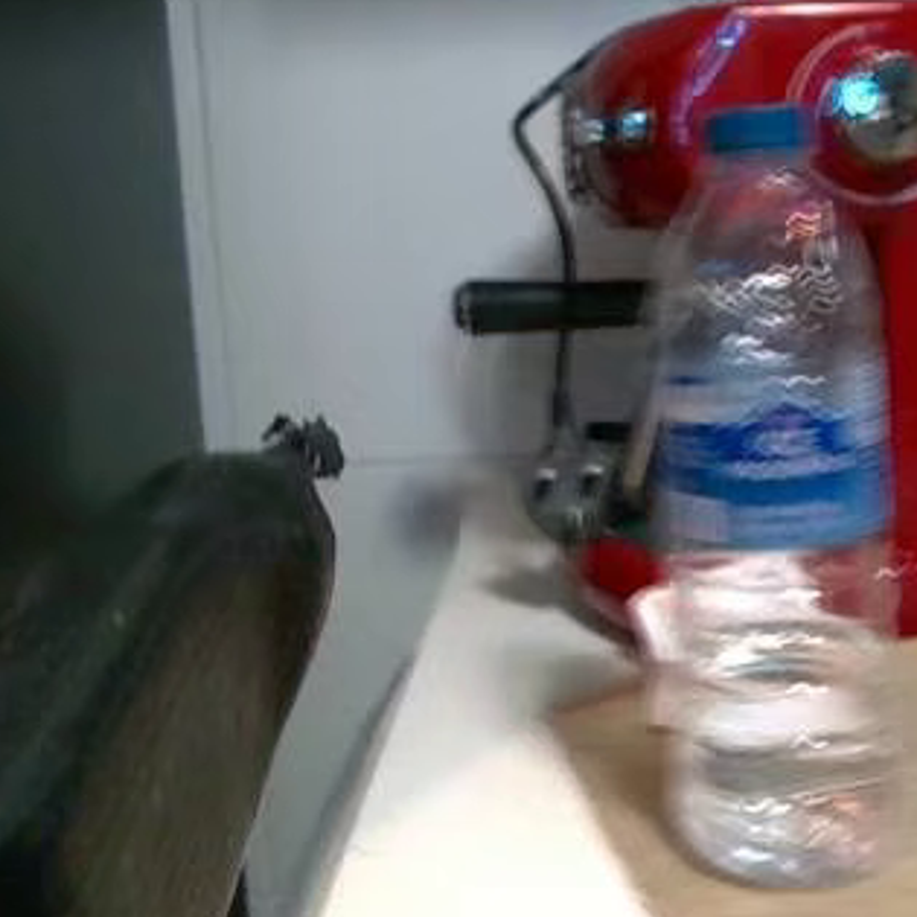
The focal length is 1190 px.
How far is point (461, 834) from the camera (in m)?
0.36
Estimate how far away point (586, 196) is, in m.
0.54
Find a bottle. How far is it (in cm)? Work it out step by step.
Position in the image: (772, 554)
Edges: (759, 883), (773, 109)
Size in the image = sqrt((773 - 759)^2 + (883 - 109)^2) = 774 px
Physical size: about 20.7 cm
Depth = focal length * physical size / size in the image = 1190 * 20.7 / 774 = 31.8 cm
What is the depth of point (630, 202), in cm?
51.6
